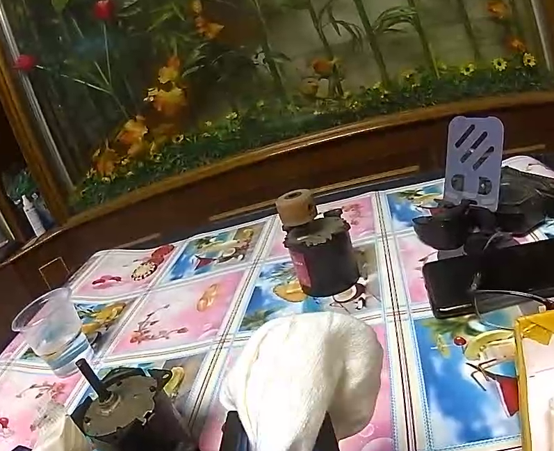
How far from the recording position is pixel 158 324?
0.44 meters

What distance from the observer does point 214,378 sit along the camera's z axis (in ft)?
1.05

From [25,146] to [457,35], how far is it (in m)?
1.54

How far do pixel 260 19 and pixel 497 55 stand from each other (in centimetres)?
73.9

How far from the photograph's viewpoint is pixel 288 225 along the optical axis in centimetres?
38.3

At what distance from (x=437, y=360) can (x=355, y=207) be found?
1.077 feet

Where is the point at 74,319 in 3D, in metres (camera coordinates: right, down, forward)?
(-0.213, 0.092, 0.406)

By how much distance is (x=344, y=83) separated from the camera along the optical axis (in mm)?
1277

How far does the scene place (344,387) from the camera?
112 mm

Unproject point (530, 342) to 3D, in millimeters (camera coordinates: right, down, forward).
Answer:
(148, 60, 210)

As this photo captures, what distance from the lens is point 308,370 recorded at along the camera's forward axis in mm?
107

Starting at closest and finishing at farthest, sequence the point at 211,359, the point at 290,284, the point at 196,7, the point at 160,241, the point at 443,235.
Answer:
the point at 211,359 → the point at 443,235 → the point at 290,284 → the point at 160,241 → the point at 196,7

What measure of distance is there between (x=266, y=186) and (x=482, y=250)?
1.00 m

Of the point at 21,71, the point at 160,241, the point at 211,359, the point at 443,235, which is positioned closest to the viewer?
the point at 211,359

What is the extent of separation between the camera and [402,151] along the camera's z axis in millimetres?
1224

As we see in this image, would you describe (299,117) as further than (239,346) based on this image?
Yes

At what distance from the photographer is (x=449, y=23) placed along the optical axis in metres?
1.17

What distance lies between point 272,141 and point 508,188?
99.7cm

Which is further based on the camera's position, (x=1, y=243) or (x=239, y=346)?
(x=1, y=243)

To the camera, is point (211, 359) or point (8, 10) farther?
point (8, 10)

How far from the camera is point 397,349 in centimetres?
28.8

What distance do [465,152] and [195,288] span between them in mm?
330

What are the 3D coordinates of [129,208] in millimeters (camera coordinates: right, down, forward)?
(-502, -71, 1411)
